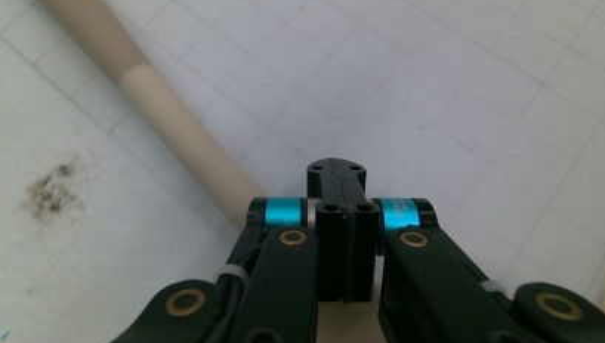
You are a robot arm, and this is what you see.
1. Estimate how far from the lens the spot at (590, 238) is.
A) 108 mm
B) 159 mm
A
2. need distance the spot at (434, 222) to the spot at (567, 15)
A) 118 mm
B) 167 mm
A
3. In this image, which is closer: the spot at (567, 15) or the spot at (434, 222)?
A) the spot at (567, 15)
B) the spot at (434, 222)
B
4. How far does the camera sit from the spot at (348, 45)?
A) 226 mm
B) 129 mm
B
5. which one closer to camera, the spot at (86, 74) or the spot at (358, 179)?
A) the spot at (358, 179)
B) the spot at (86, 74)
A
6. Next, the distance between the spot at (407, 11) and the spot at (358, 179).
A) 84 mm
B) 152 mm
A
7. Let me know the depth of the spot at (407, 11).
A) 76 mm
B) 132 mm
B
8. If you stretched a string from the spot at (86, 74) straight to the spot at (348, 45), how long would it be?
A) 65 mm
B) 24 mm
C) 40 mm
D) 107 mm
D
